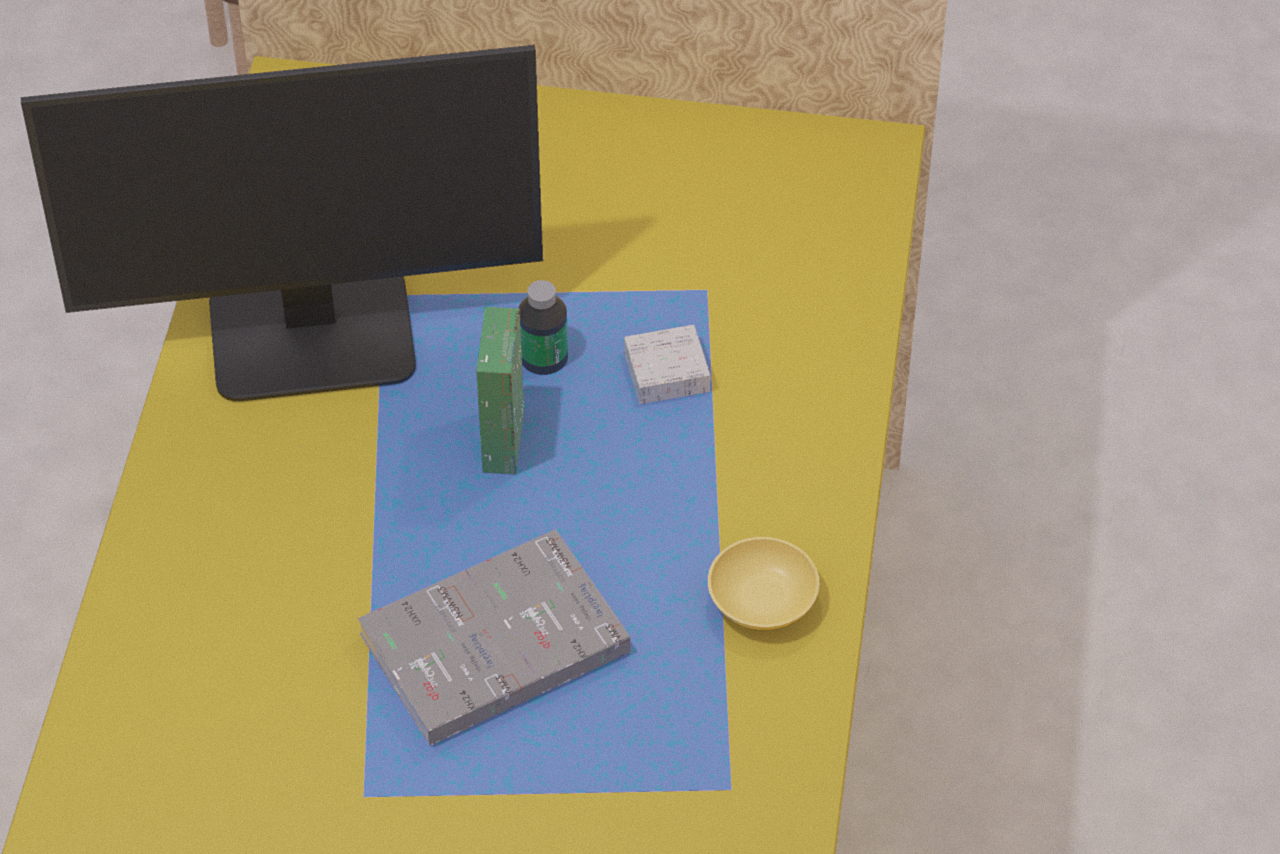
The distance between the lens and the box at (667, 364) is 3.45m.
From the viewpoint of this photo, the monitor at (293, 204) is 3.34m away.
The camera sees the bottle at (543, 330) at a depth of 3.42m.
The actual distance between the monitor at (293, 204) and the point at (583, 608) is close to 0.53m.
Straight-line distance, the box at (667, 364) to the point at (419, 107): 0.41m.
